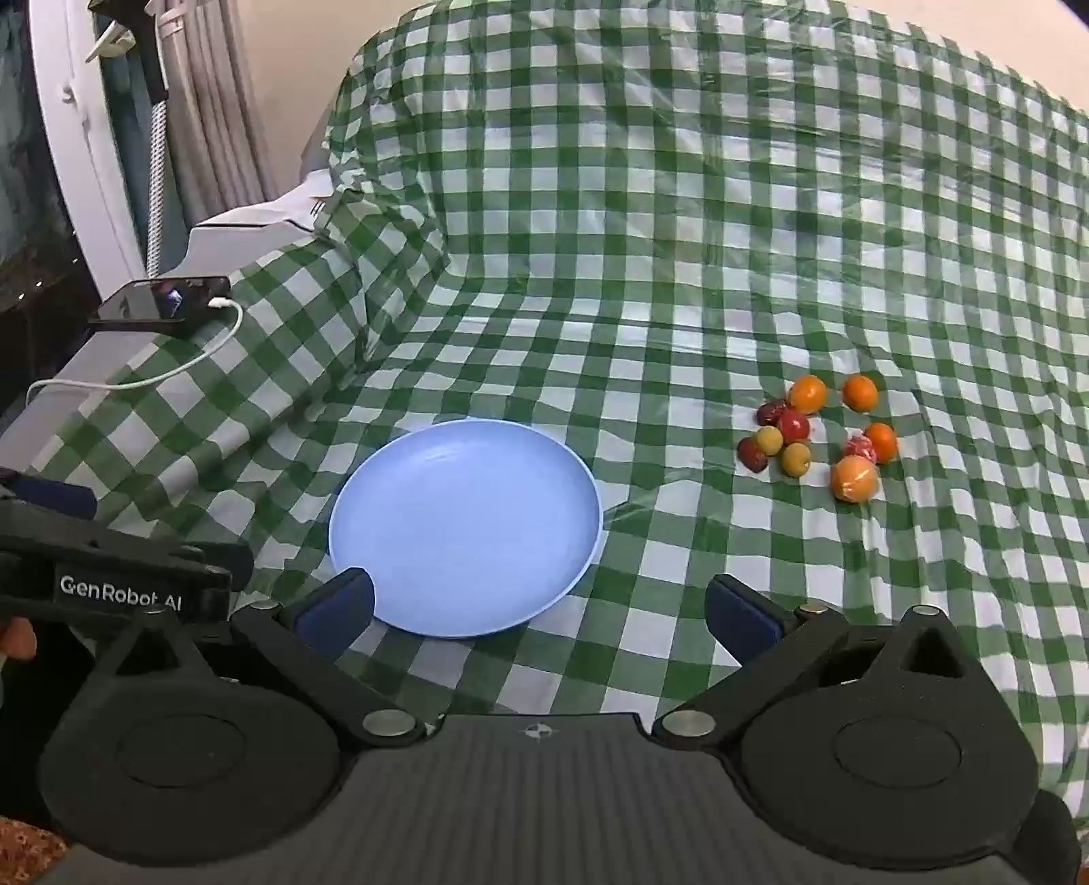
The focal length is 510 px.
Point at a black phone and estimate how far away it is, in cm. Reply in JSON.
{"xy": [171, 306], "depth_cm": 33.9}
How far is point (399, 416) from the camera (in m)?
0.466
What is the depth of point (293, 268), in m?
0.436
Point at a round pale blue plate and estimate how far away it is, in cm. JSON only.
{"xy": [474, 523], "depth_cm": 37.2}
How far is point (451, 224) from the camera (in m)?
0.612
